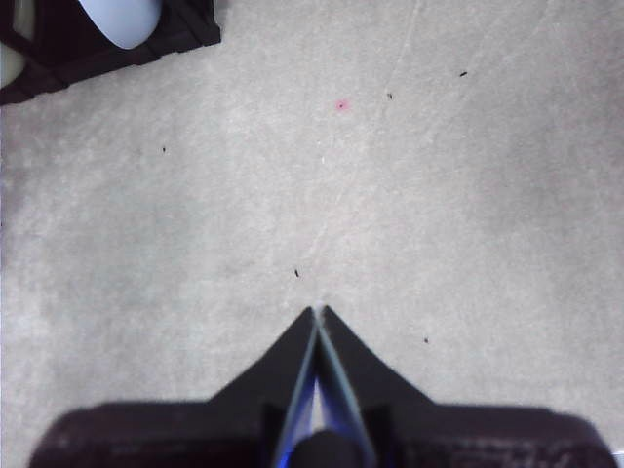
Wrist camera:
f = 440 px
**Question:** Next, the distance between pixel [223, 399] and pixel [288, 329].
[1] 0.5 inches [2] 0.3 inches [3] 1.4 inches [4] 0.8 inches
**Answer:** [3]

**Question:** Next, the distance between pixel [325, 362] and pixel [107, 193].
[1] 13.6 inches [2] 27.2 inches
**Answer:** [1]

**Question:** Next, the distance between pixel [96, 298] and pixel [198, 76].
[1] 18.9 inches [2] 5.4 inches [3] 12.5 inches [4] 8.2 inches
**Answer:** [4]

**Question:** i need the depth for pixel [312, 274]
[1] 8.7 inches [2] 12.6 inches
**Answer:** [2]

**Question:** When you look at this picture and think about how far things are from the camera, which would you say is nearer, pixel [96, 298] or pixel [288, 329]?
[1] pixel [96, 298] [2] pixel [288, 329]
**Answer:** [2]

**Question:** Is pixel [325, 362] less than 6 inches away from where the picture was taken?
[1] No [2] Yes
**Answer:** [2]

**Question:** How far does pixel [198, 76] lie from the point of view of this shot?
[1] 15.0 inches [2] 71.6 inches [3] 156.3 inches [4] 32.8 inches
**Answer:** [1]

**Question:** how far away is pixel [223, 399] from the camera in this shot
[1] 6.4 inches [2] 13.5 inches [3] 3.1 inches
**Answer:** [3]

